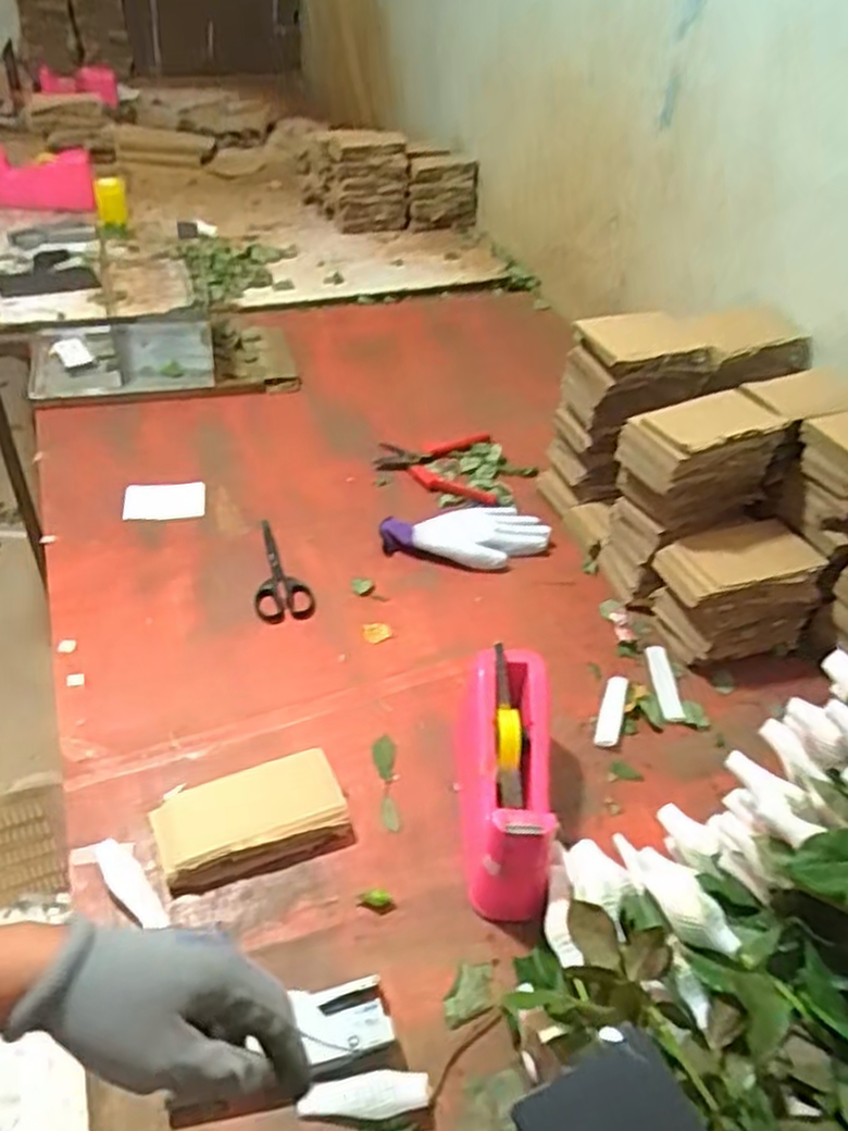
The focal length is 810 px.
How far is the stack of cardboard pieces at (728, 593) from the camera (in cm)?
88.2
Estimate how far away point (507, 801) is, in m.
0.645
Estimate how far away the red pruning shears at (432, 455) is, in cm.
110.7
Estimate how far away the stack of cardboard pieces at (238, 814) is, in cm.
68.7
